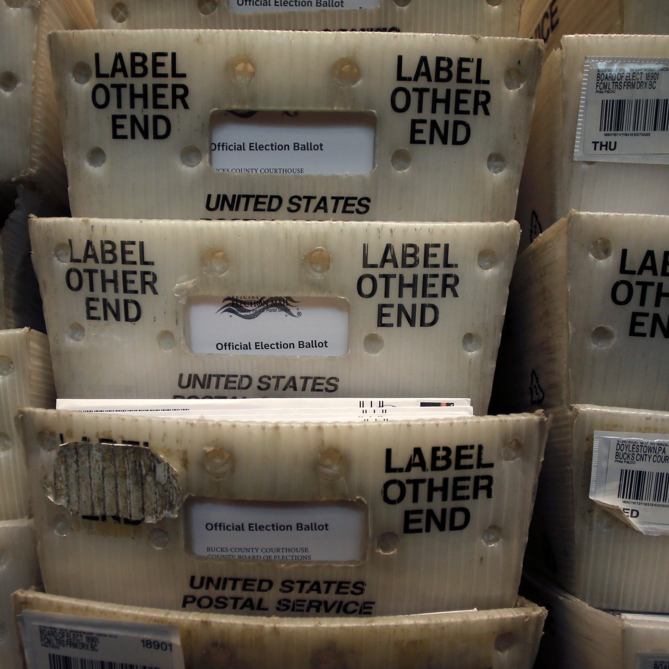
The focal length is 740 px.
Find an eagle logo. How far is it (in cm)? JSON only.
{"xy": [258, 306], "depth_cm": 36.9}
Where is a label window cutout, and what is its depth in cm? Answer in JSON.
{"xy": [277, 530], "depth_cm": 34.6}
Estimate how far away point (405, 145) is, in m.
0.371
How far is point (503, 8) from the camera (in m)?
0.386
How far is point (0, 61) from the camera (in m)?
0.384
